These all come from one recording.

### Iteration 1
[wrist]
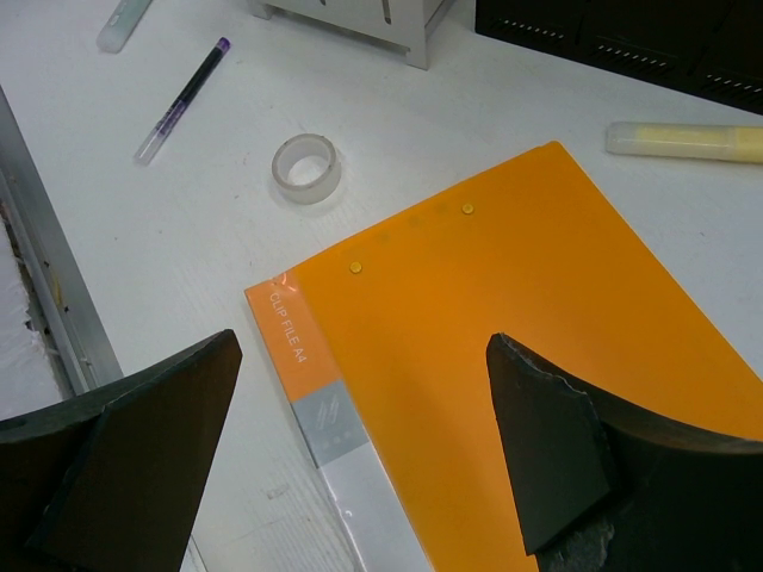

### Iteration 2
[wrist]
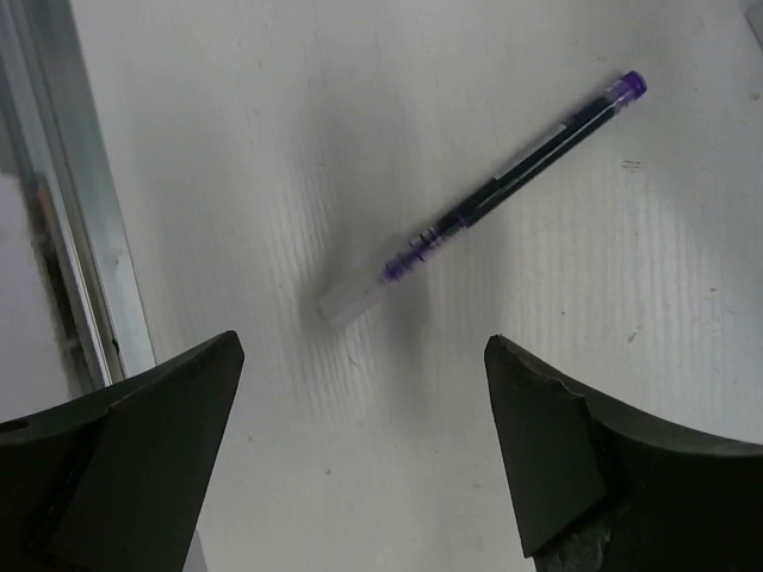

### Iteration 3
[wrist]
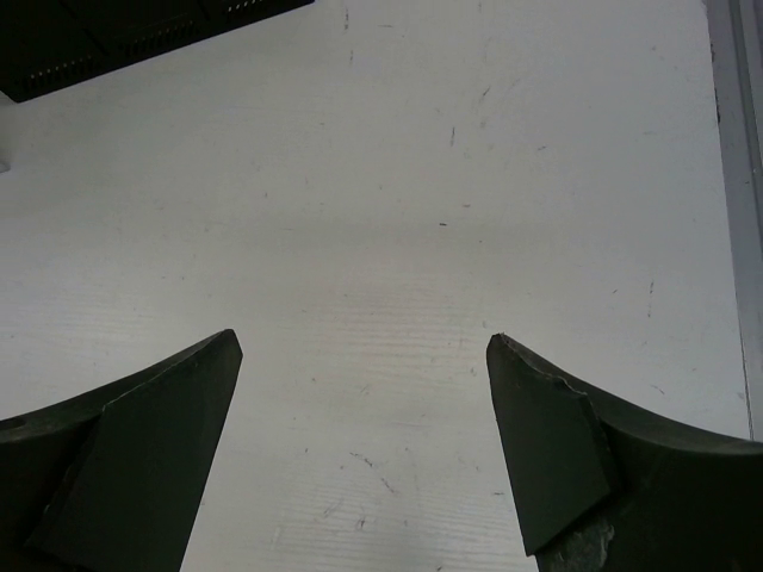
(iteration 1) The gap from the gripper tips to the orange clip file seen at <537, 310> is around 17.6 cm.
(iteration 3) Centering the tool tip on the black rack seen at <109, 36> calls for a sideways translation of 19.6 cm left.
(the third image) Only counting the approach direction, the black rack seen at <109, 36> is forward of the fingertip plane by 27.6 cm.
